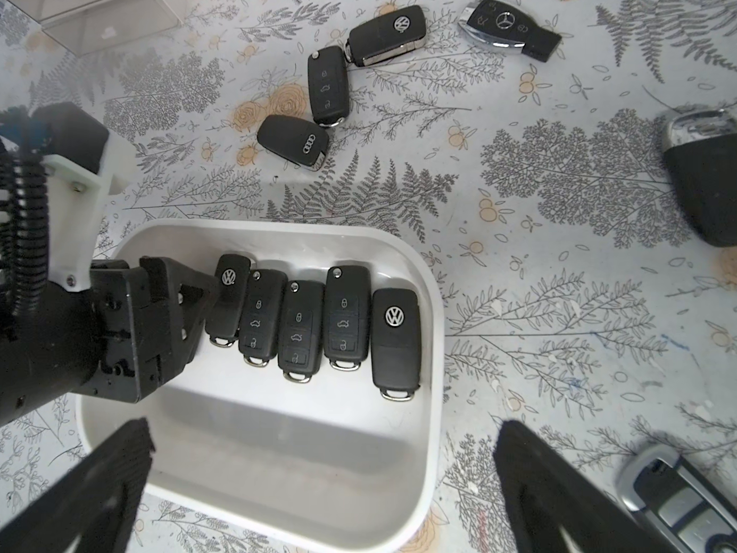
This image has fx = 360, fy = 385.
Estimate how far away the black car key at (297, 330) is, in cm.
28.1
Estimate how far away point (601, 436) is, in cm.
21.3
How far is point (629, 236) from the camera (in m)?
0.230
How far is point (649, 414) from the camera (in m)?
0.209
